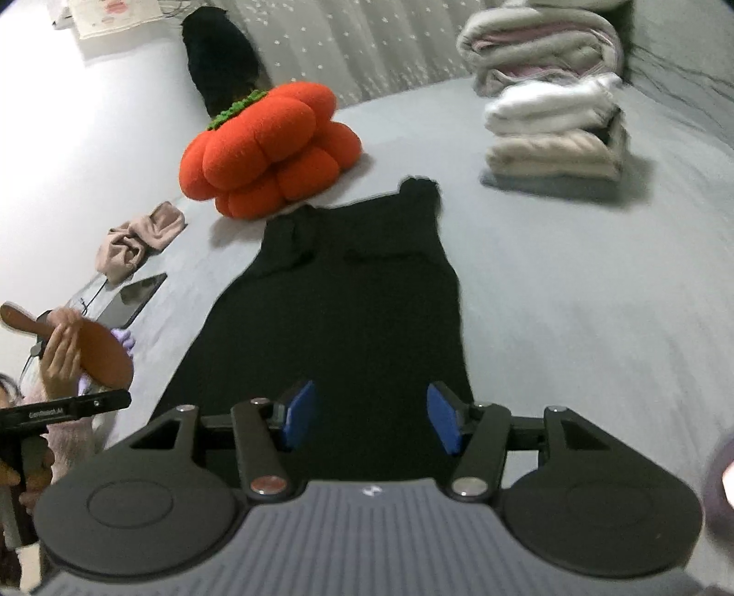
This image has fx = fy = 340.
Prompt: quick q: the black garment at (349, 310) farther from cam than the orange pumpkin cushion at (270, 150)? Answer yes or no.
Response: No.

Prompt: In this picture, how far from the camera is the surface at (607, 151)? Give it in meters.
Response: 0.269

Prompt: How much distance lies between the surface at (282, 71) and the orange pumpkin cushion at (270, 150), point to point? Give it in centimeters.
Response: 215.4

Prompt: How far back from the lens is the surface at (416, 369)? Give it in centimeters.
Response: 25.1

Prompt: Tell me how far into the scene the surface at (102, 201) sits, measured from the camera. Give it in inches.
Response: 56.0

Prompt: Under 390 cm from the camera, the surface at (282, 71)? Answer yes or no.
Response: Yes.

